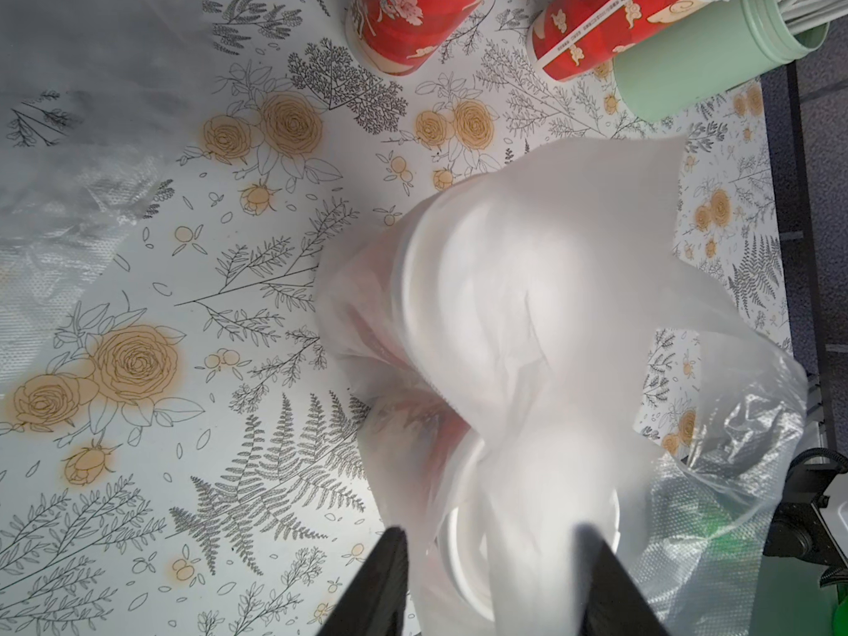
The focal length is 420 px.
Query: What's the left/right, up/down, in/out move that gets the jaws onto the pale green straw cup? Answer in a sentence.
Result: Go 21 centimeters to the right, 11 centimeters up and 35 centimeters forward.
